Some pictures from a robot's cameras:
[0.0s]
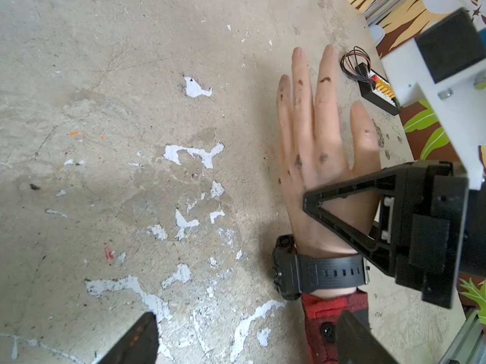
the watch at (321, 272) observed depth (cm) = 19.5
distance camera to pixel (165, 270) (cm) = 18.6
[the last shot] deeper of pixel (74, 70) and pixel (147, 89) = pixel (147, 89)
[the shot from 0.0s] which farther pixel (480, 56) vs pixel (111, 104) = pixel (111, 104)
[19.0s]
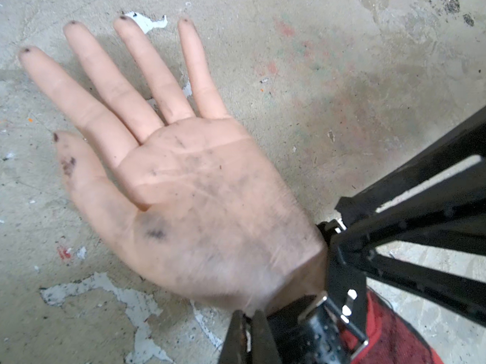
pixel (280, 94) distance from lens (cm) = 20.8
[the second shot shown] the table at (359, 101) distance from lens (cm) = 23.0
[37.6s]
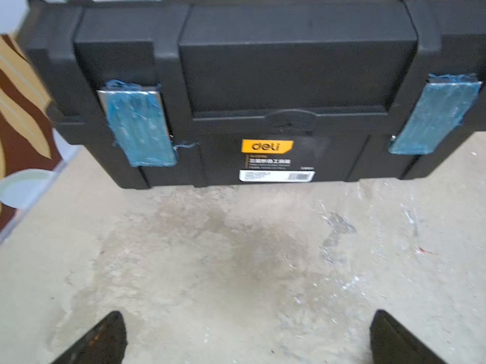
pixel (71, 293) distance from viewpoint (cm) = 24.5
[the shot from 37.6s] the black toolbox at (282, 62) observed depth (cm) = 18.0
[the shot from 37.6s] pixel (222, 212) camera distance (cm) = 29.1
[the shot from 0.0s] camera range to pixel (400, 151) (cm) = 53.2
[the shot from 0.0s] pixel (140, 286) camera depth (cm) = 17.4
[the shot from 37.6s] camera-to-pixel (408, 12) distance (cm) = 17.2
